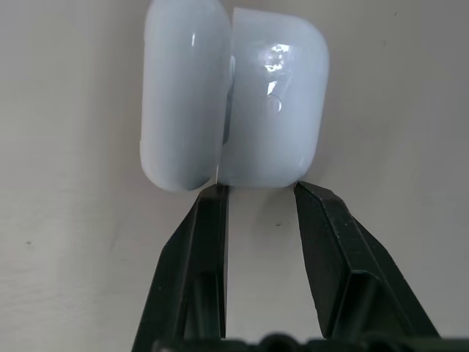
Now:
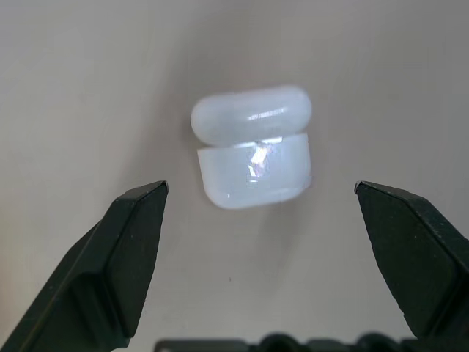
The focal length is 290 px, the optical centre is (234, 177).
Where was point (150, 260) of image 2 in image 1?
on the gripper
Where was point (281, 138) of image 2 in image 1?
moved
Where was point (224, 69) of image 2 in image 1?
out of view
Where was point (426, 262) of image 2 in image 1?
on the gripper
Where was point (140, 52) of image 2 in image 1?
out of view
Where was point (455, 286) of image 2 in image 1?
on the gripper
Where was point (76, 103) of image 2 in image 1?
out of view
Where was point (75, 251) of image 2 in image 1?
on the gripper
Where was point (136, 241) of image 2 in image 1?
on the gripper
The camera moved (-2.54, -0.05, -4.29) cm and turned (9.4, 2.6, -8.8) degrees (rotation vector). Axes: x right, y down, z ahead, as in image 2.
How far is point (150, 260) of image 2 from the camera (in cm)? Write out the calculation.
Same point in image 1: it moves with the camera, so can't triangulate
Depth by eye ~ 8.2 cm
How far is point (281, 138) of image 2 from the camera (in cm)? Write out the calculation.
Same point in image 1: it moved, so can't triangulate
Depth by eye ~ 12.2 cm
